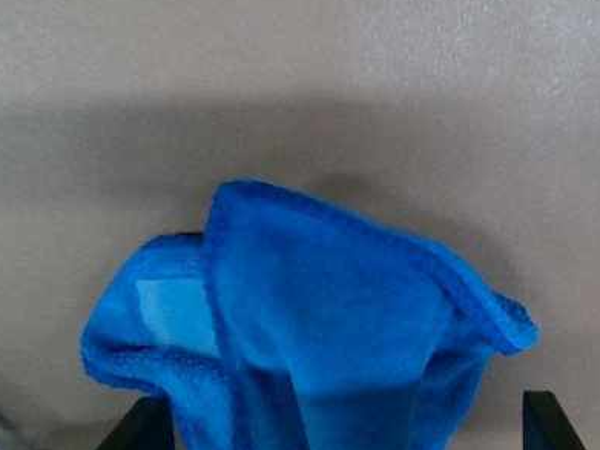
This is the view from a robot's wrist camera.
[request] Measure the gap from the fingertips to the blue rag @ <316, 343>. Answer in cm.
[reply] approximately 2.9 cm
